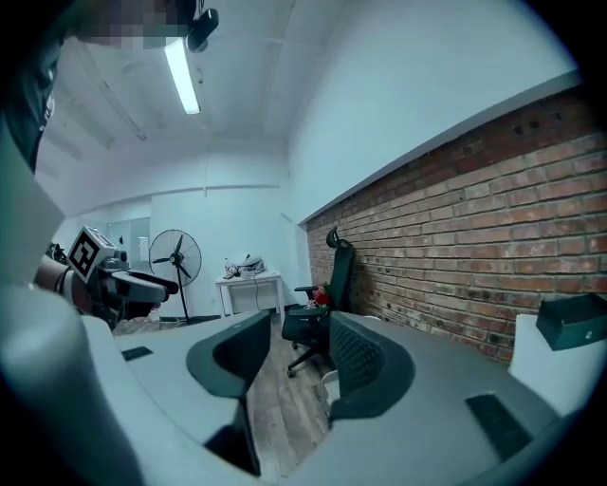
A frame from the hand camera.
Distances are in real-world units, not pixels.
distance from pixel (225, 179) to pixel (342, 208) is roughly 2.04 meters
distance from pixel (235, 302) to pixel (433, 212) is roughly 2.57 meters
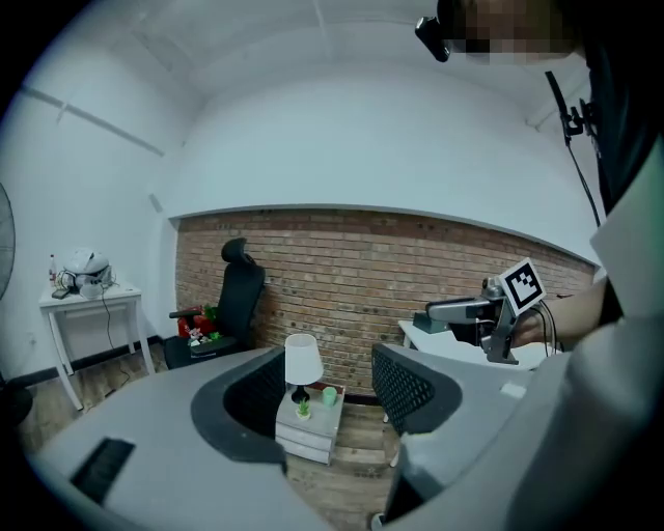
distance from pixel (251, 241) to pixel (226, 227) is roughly 0.33 meters
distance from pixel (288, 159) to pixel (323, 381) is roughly 1.68 meters
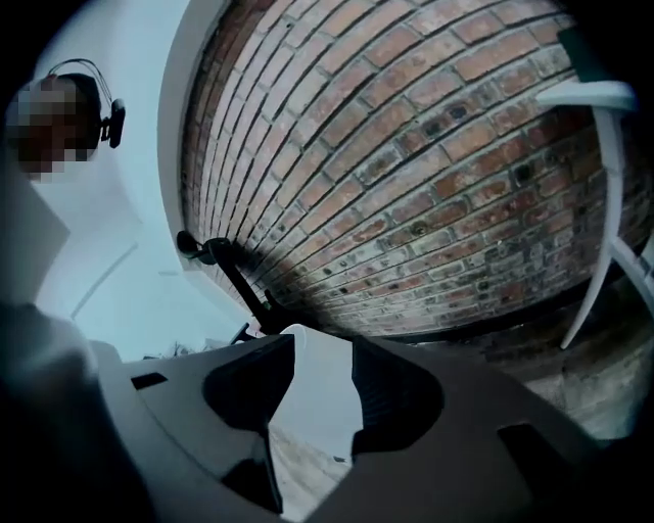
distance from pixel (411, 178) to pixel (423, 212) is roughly 0.09 meters
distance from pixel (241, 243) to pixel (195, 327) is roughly 1.45 meters
